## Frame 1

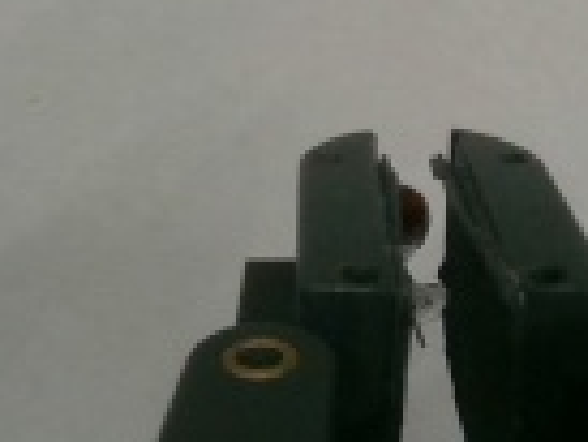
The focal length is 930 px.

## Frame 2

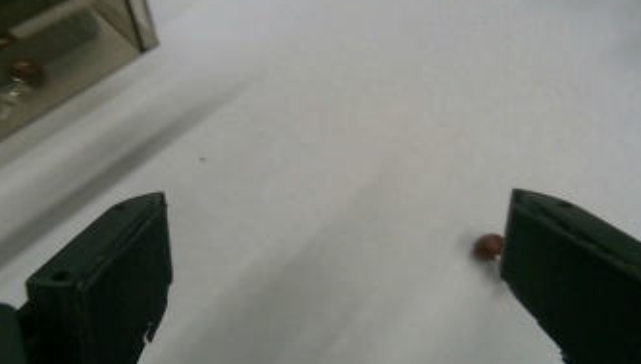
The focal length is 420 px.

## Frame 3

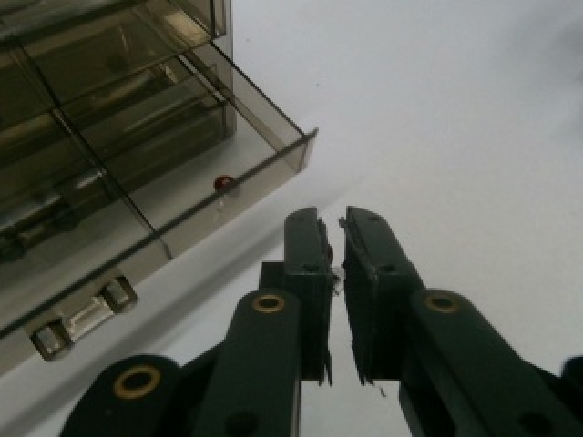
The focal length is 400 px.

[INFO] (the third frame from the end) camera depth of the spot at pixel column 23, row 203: 148 millimeters
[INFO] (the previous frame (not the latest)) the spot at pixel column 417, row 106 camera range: 185 millimeters
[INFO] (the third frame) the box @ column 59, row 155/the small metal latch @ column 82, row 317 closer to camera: The small metal latch
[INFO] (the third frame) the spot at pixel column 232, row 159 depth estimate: 235 millimeters
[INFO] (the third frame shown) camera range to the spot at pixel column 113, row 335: 181 millimeters
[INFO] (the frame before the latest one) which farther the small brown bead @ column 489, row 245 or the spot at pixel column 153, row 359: The small brown bead @ column 489, row 245
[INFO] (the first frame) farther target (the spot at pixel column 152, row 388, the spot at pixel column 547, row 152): The spot at pixel column 547, row 152
